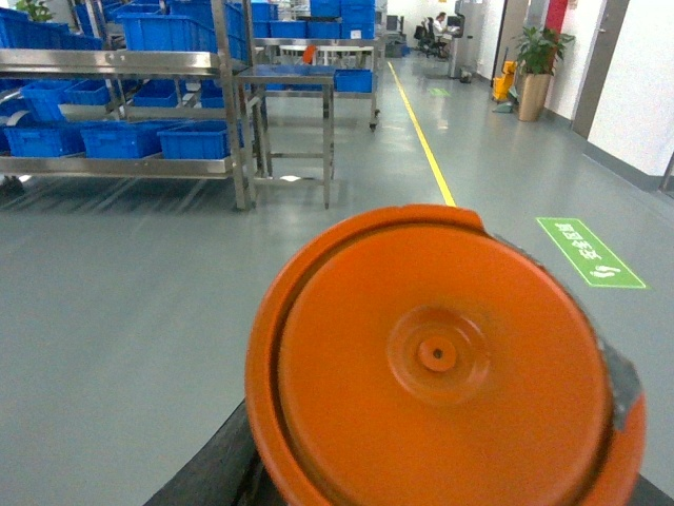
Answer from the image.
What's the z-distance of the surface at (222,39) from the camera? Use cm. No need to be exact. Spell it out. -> two hundred nine centimetres
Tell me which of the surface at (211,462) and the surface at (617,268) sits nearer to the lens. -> the surface at (211,462)
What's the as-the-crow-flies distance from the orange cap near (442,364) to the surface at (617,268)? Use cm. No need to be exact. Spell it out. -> two hundred forty centimetres
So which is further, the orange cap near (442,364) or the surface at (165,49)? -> the surface at (165,49)
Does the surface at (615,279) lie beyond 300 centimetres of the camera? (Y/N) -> N
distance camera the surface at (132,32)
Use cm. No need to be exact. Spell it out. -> one hundred ninety-nine centimetres
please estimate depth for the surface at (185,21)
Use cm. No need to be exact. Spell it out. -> one hundred ninety-seven centimetres
